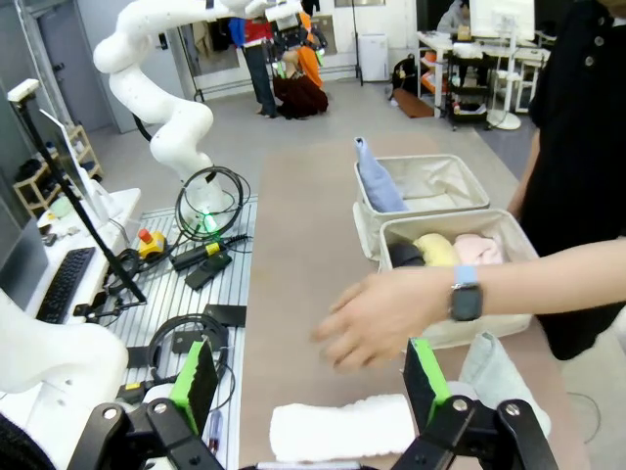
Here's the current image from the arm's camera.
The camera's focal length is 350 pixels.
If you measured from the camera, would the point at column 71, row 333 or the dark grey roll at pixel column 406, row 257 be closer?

the point at column 71, row 333

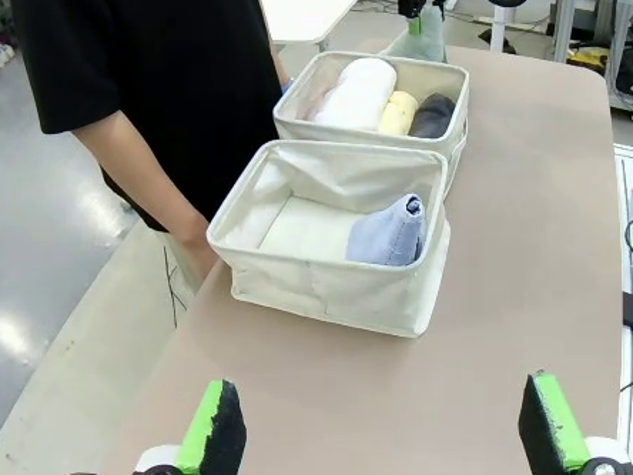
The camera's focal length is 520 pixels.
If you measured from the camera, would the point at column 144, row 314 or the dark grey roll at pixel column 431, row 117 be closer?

the dark grey roll at pixel column 431, row 117

